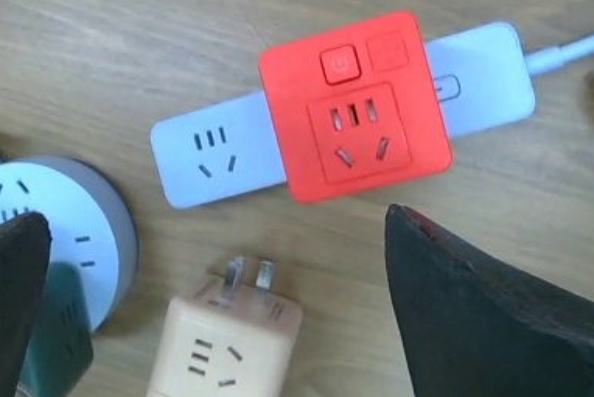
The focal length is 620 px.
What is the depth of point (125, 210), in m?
0.32
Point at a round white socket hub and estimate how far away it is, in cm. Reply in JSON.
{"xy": [94, 232], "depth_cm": 30.5}
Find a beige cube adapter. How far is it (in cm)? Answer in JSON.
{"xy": [227, 341], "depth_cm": 26.4}
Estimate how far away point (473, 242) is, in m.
0.30
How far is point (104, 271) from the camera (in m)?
0.30
